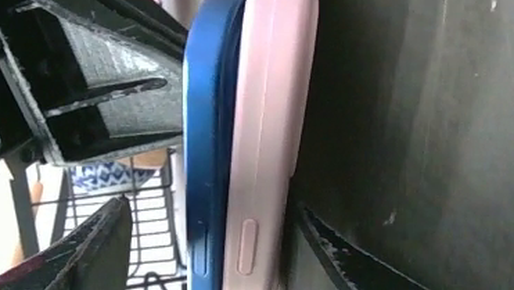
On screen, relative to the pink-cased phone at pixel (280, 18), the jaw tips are lower.
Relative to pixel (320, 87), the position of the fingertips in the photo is lower.
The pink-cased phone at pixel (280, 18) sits 0.066 meters from the gripper's fingertips.
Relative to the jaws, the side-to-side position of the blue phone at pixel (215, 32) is 0.003 meters to the right.
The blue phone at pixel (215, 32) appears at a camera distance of 0.106 meters.
